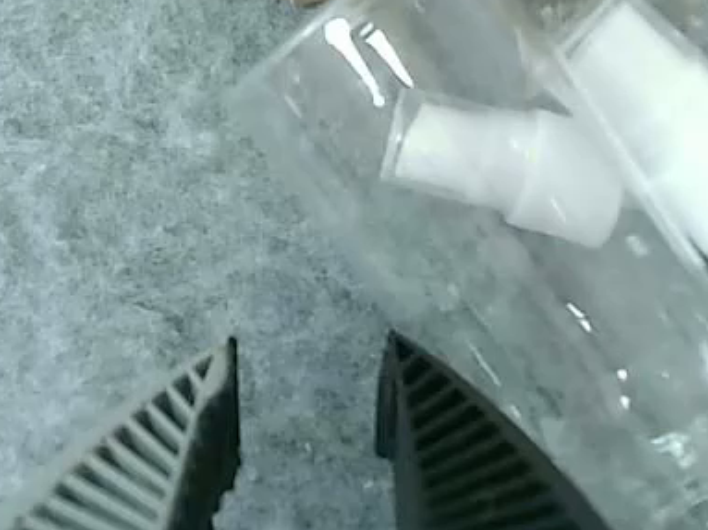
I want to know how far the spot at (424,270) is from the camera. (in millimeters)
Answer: 151 mm
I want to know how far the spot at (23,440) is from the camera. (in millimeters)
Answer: 146 mm
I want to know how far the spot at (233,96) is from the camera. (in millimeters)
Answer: 161 mm
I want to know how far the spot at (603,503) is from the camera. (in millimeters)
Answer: 141 mm
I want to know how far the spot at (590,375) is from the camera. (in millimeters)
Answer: 145 mm
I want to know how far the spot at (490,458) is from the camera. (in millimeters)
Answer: 109 mm
